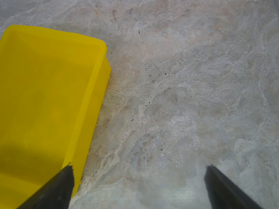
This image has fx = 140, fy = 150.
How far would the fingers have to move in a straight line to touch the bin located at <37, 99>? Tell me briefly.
Distance is 27.5 centimetres.

